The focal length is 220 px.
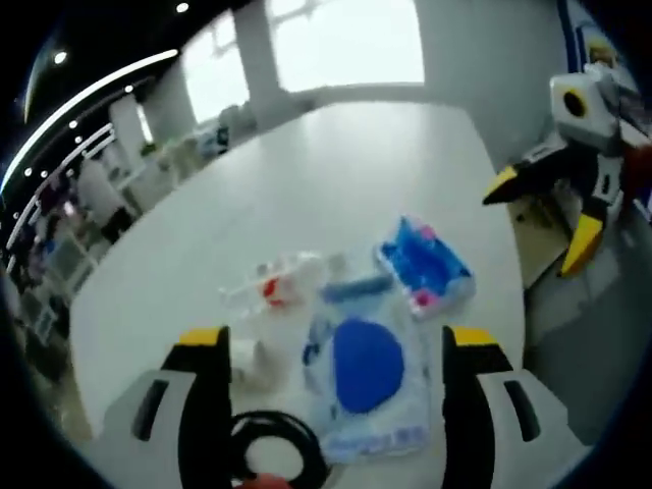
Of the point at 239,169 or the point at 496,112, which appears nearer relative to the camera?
the point at 239,169

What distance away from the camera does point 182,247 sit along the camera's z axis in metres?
0.42

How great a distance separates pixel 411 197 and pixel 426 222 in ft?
0.28

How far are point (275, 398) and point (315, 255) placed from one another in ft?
0.63

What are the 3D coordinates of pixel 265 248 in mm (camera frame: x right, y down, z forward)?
(-121, 16, 368)

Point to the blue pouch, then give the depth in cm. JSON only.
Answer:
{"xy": [367, 367], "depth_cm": 19.2}

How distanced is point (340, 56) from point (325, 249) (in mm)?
2401

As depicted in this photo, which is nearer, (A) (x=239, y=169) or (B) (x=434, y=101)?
(A) (x=239, y=169)

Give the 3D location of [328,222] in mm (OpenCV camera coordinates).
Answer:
(-10, -30, 394)

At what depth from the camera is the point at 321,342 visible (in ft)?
0.74

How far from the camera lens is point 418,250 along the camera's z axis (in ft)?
0.89

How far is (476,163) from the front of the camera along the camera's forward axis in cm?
50.3

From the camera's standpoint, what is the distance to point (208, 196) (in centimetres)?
59.7

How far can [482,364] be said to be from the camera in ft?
0.20

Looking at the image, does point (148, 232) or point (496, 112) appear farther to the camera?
point (496, 112)

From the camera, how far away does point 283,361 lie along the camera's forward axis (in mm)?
217

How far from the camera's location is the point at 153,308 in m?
0.29

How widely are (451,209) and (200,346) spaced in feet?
1.39
